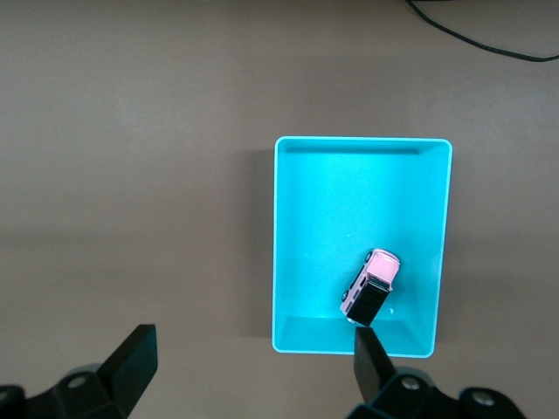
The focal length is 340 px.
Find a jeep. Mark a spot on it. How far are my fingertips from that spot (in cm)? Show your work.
Where the fingertips would meet: at (259, 333), depth ≈ 16.4 cm
Jeep: at (371, 285), depth ≈ 52.6 cm
Forward = object depth - fingertip depth = 52.6 - 16.4 = 36.2 cm
Right of the fingertips ≈ 15.1 cm
Down from the fingertips ≈ 5.7 cm
Straight-line distance = √(forward² + right² + down²) = √(36.2² + 15.1² + 5.7²) = 39.6 cm
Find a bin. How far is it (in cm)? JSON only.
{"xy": [349, 209], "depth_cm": 57.2}
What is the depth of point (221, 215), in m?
0.583
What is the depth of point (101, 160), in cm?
57.9
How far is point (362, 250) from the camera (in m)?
0.582
